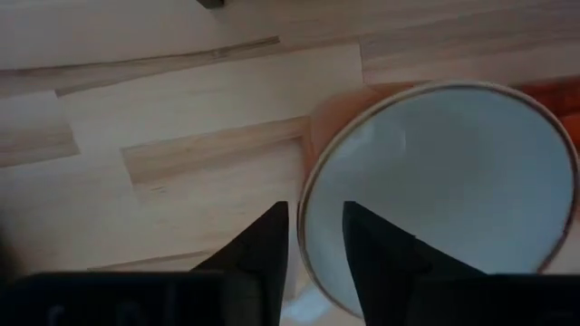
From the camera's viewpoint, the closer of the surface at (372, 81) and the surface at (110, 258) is the surface at (372, 81).
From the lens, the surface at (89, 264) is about 24 cm away.
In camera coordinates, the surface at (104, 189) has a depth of 22 cm.
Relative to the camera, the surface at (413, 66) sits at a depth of 19 cm.
